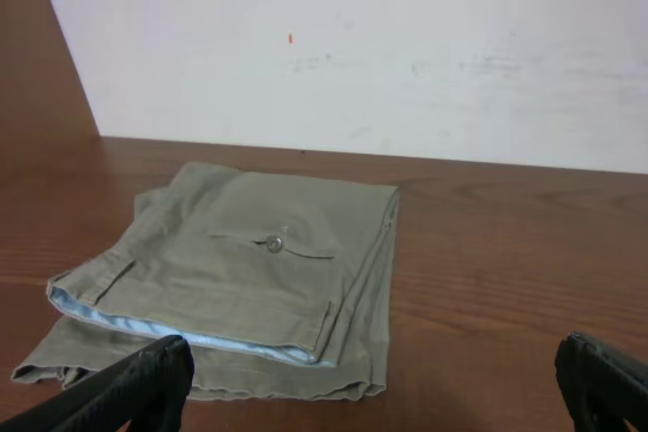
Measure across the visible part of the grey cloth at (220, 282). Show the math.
Physical size ≈ 25.3 cm
Edges: (74, 268), (388, 299)
Size in the image = √((388 - 74)² + (299 - 268)²) = 316 px
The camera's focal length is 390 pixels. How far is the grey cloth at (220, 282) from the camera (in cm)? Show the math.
Distance = focal length × physical size / size in the image = 390 × 25.3 / 316 = 31.2 cm
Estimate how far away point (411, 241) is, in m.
0.42
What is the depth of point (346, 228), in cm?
39.3
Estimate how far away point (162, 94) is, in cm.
59.4
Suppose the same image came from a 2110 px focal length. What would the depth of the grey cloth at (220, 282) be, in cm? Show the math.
Distance = focal length × physical size / size in the image = 2110 × 25.3 / 316 = 168.9 cm
